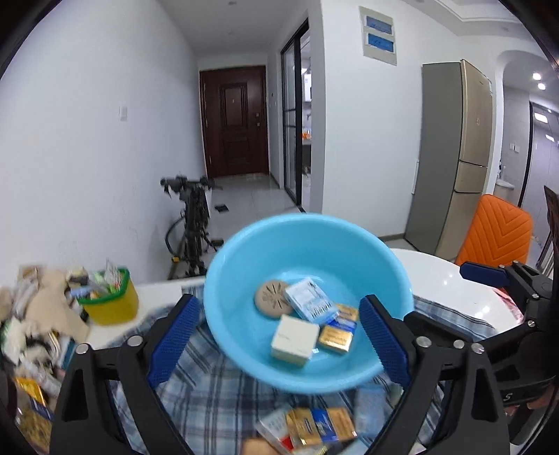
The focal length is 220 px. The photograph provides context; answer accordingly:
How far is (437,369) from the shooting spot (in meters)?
0.048

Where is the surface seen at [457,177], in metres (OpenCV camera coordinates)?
(1.392, -0.457, 1.202)

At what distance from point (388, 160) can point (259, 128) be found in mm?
2707

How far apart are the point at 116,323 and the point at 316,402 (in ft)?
1.427

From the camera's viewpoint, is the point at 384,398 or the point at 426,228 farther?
the point at 426,228

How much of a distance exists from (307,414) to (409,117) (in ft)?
6.699

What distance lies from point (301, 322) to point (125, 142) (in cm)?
131.3

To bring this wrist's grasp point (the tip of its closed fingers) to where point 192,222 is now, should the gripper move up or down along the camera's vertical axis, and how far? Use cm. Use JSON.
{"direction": "up", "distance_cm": 10.5}

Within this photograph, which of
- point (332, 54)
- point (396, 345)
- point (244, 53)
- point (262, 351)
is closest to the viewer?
point (396, 345)

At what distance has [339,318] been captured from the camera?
0.352 m

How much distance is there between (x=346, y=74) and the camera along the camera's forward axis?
46.84 inches

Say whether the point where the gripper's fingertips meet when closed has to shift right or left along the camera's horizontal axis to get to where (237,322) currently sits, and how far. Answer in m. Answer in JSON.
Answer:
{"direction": "left", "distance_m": 0.069}

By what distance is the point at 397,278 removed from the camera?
31.4 centimetres

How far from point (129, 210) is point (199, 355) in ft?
3.487

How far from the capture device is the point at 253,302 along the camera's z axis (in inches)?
15.55

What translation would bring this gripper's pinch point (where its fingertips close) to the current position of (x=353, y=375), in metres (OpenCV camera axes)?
(0.086, 0.125, 0.068)

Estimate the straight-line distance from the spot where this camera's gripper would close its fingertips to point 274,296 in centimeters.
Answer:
27.7

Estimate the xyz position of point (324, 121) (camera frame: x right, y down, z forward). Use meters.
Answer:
(0.332, -0.833, 1.389)

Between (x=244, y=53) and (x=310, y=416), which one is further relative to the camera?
(x=244, y=53)

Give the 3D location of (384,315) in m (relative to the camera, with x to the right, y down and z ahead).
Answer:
(0.048, 0.036, 0.085)

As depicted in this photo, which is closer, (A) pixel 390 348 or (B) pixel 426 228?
(A) pixel 390 348

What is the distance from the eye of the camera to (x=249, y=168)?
3.940m

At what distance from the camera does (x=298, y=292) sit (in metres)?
0.376

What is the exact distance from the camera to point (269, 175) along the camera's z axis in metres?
4.028

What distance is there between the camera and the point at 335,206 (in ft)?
5.681

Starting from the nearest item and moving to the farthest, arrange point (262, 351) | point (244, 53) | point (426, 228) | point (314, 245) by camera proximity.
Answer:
1. point (262, 351)
2. point (314, 245)
3. point (426, 228)
4. point (244, 53)

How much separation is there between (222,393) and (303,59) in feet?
9.722
